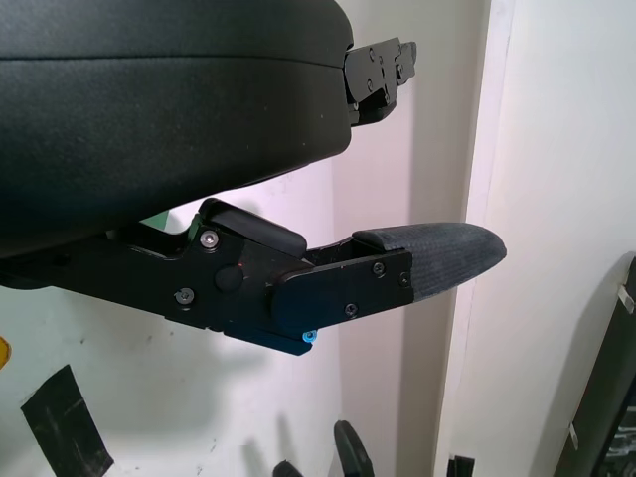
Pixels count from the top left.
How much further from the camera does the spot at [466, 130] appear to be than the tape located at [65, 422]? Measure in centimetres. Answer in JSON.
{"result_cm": 36.6}

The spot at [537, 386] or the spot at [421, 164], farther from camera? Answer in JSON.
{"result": "spot at [537, 386]"}

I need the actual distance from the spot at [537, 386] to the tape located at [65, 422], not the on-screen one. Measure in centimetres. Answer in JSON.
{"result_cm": 79.7}

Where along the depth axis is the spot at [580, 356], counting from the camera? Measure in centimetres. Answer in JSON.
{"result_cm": 69.6}

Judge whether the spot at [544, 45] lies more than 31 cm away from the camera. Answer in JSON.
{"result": true}

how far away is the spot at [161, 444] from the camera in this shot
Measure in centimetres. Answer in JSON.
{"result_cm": 29.3}

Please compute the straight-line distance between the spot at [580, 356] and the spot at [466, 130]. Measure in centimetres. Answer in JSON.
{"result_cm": 46.7}

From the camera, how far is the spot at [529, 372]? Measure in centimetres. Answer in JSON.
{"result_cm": 73.3}

